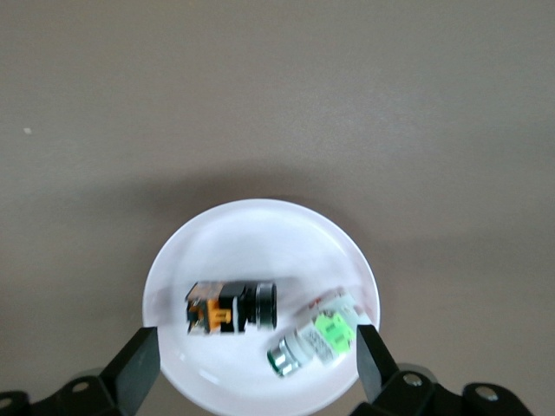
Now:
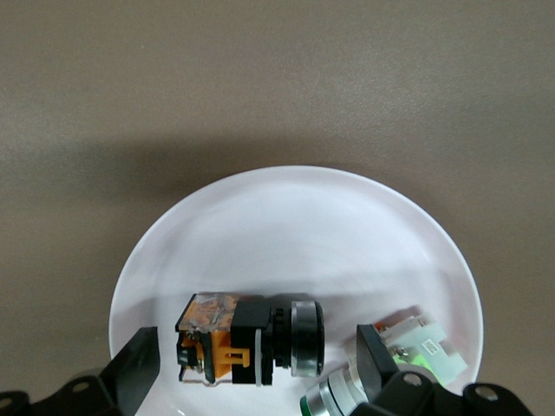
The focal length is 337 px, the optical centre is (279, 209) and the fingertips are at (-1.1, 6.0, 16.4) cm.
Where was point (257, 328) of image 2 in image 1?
[234, 297]
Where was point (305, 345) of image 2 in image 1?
[264, 309]
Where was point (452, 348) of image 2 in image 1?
[361, 310]
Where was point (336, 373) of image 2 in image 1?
[290, 333]
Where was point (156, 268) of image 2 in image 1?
[172, 265]
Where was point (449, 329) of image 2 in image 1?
[361, 299]
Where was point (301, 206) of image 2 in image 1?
[264, 223]
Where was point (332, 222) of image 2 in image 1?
[284, 233]
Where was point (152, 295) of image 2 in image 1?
[169, 284]
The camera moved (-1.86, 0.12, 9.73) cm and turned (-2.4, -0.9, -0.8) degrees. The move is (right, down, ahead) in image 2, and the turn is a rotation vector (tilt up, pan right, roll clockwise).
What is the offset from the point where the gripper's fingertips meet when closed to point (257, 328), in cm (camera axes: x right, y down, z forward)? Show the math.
In image 1: (234, 297)
Lens distortion: small
Without the rotation = (234, 297) rotated by (2.4, 0.9, 0.8) degrees = (239, 281)
Parallax in y = 281 - 328 = -47 px
Pixels from centre = 281 - 209 = 72 px
Depth = (focal length × move down - pixels from centre × move ahead) / parallax = (337 × 0.12 - 72 × 9.73) / (-47) = (40.44 - 700.56) / (-47) = -660.12 / (-47) = 14.0 cm
Right of the camera = (x - centre x) × depth / focal length = (257 - 279) × 14.0 / 337 = -0.9 cm
Down from the camera = (y - centre y) × depth / focal length = (328 - 209) × 14.0 / 337 = 4.9 cm
From the fingertips = (right, down, depth) - fingertips = (-0.9, 4.9, 14.0) - (-1.1, 6.0, 16.4) = (0.2, -1.1, -2.4) cm
Would the fingertips close on that exact spot? maybe
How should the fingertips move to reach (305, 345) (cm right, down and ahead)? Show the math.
In image 1: (264, 309)
Lens distortion: small
Without the rotation = (264, 309) rotated by (2.4, 0.9, 0.8) degrees = (268, 294)
Parallax in y = 294 - 345 = -51 px
Pixels from centre = 294 - 209 = 85 px
Depth = (focal length × move down - pixels from centre × move ahead) / parallax = (337 × 0.12 - 85 × 9.73) / (-51) = (40.44 - 827.05) / (-51) = -786.61 / (-51) = 15.4 cm
Right of the camera = (x - centre x) × depth / focal length = (305 - 279) × 15.4 / 337 = 1.2 cm
Down from the camera = (y - centre y) × depth / focal length = (345 - 209) × 15.4 / 337 = 6.2 cm
From the fingertips = (right, down, depth) - fingertips = (1.2, 6.2, 15.4) - (-1.1, 6.0, 16.4) = (2.3, 0.2, -1.0) cm
Would the fingertips close on that exact spot? maybe
